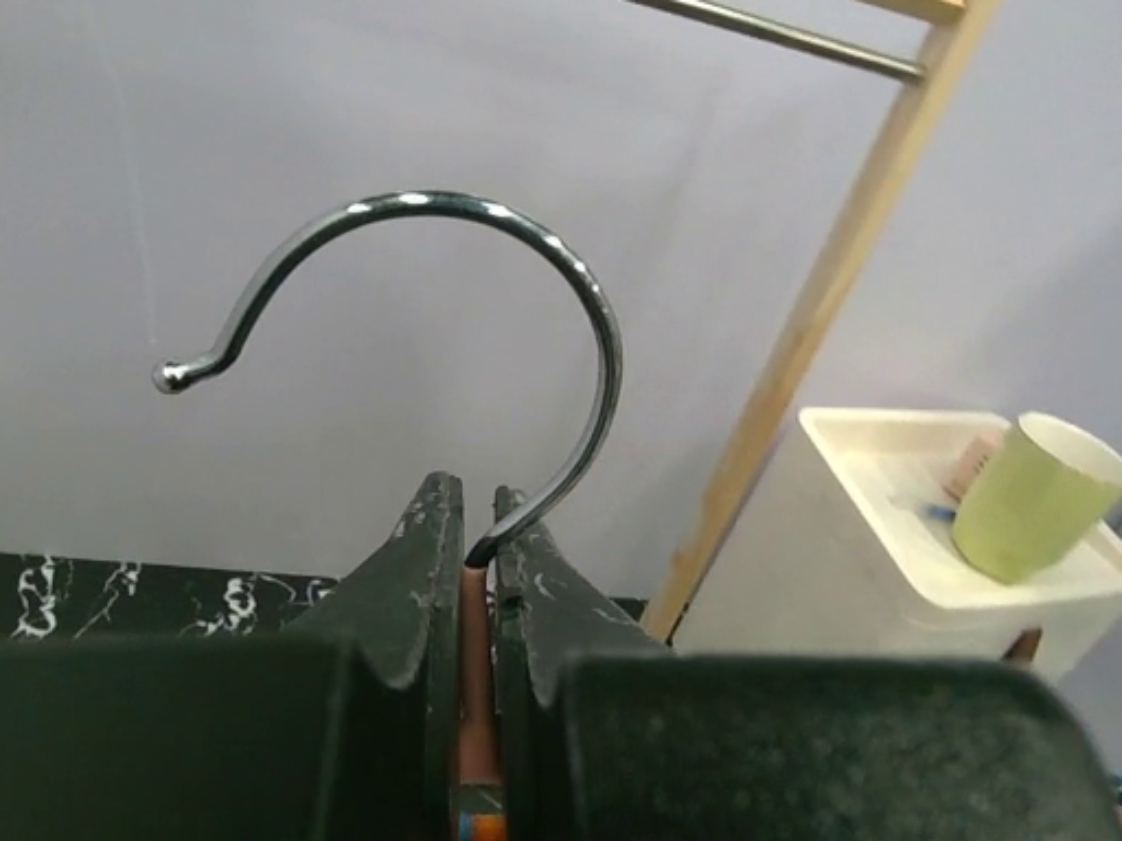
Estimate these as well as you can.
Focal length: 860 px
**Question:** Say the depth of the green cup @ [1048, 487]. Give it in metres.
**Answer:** Close to 0.60 metres.

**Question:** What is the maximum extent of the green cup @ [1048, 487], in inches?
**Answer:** It's 5 inches long.

